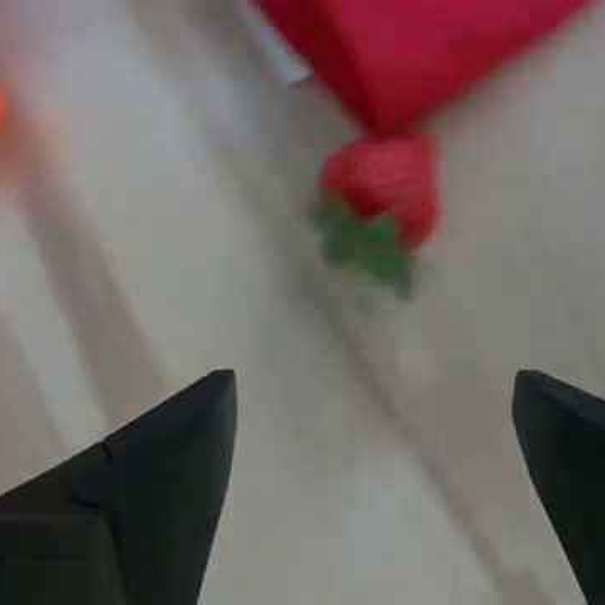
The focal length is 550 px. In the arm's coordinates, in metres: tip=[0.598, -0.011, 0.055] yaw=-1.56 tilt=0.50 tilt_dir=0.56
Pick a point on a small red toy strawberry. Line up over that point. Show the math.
Small red toy strawberry: pixel (382, 200)
Spot straight below the gripper: (423, 378)
Error right in the picture ≈ -0.006 m
Error up in the picture ≈ 0.047 m
Picture right, in the arm's axes = (cos(yaw), sin(yaw)) = (cos(-1.56), sin(-1.56)) = (0.011, -1.000)
Picture up, in the arm's axes = (-sin(yaw), cos(yaw)) = (1.000, 0.011)
Move = error right × picture right + error up × picture up = -0.006 × (0.011, -1.000) + 0.047 × (1.000, 0.011) = (0.047, 0.007) m
Goal = tip + move = (0.598, -0.011) + (0.047, 0.007) = (0.645, -0.004) m
Length of the move = √(0.047² + 0.007²) = 0.048 m
Lined up to begin with (within 0.02 m)? 0.048 ≥ 0.02, so no
